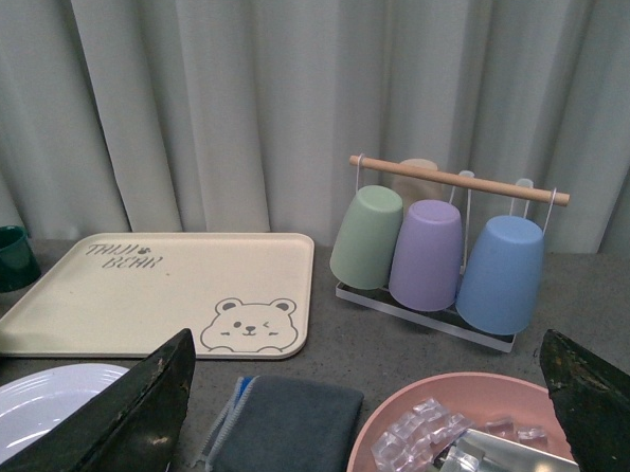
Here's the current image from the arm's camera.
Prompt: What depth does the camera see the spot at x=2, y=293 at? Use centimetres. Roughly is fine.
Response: About 61 centimetres from the camera.

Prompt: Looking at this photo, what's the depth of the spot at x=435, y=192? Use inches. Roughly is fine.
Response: About 21 inches.

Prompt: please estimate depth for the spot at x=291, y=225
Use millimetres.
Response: 707 millimetres from the camera.

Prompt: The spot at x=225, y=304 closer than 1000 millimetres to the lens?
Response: yes

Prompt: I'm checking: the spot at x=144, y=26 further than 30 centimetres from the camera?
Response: yes

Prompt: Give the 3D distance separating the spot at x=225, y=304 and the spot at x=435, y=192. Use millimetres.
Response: It's about 310 millimetres.

